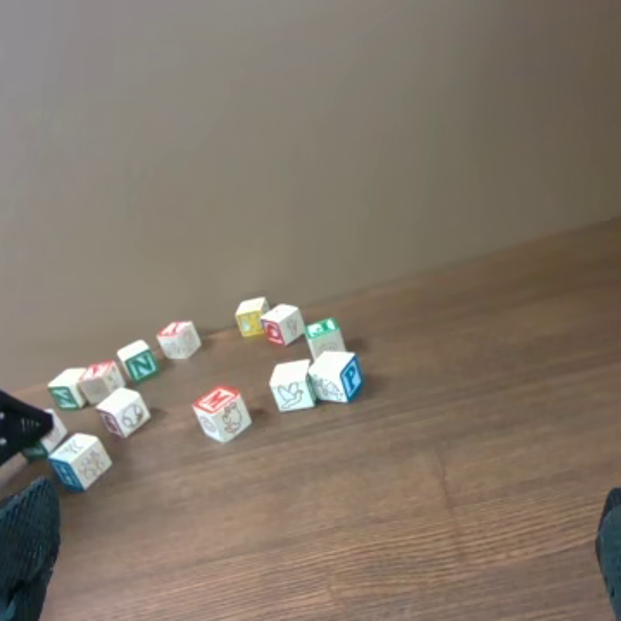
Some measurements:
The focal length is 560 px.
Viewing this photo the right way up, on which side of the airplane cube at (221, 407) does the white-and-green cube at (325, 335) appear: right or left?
Right

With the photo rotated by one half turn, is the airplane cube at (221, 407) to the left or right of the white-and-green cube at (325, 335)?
Right

